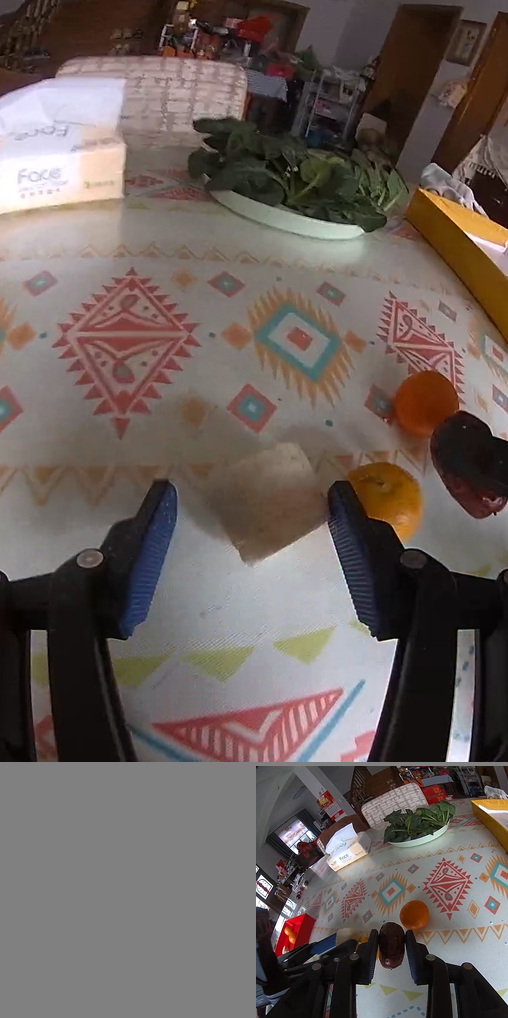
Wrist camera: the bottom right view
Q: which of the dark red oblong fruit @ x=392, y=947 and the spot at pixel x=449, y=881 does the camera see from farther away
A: the spot at pixel x=449, y=881
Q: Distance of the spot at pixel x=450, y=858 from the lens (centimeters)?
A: 18.4 cm
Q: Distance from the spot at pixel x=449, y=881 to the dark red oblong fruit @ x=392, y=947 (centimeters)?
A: 12.3 cm
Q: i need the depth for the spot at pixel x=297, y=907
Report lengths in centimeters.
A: 47.9 cm
